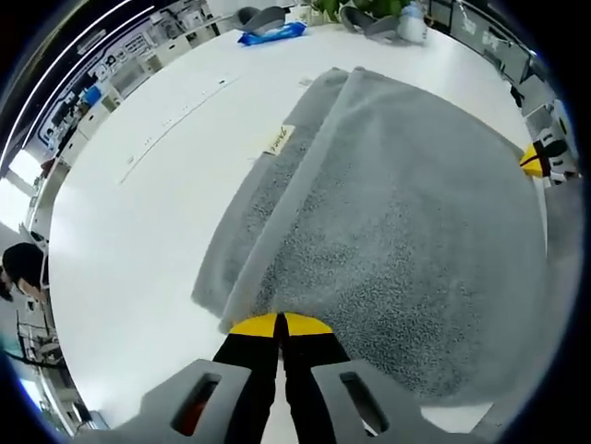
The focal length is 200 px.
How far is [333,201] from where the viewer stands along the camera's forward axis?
13.7 cm

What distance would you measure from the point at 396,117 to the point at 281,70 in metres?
0.201

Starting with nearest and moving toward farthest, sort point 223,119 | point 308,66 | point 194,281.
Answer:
1. point 194,281
2. point 223,119
3. point 308,66

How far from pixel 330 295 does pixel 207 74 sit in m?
0.449

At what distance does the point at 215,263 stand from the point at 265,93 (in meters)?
0.218

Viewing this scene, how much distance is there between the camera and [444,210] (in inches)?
4.63

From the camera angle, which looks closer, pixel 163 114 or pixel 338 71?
pixel 338 71

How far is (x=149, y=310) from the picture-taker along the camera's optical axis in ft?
0.451

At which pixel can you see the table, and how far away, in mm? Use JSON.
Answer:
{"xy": [139, 203], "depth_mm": 186}

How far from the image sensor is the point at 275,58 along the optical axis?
268mm

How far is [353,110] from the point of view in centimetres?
16.8

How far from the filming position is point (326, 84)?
0.645ft

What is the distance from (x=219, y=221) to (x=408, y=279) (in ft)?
0.492

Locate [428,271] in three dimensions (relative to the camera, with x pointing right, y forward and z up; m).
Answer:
(0.095, 0.106, -0.031)

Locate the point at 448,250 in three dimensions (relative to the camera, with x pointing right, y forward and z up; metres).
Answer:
(0.117, 0.107, -0.018)

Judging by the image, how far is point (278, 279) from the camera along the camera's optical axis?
4.83 inches

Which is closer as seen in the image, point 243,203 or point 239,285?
point 239,285

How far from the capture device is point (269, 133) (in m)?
0.184
